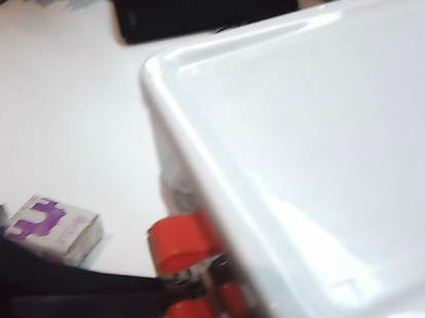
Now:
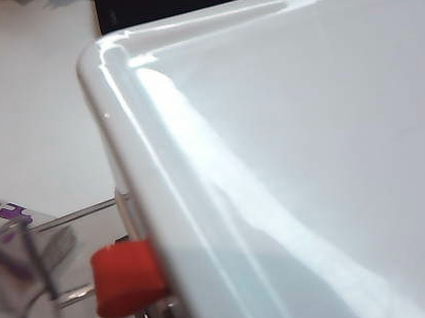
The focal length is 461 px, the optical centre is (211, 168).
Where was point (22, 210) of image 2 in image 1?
[55, 204]
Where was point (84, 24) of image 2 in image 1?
[105, 25]
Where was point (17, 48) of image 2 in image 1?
[42, 49]
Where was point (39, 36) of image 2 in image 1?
[61, 37]
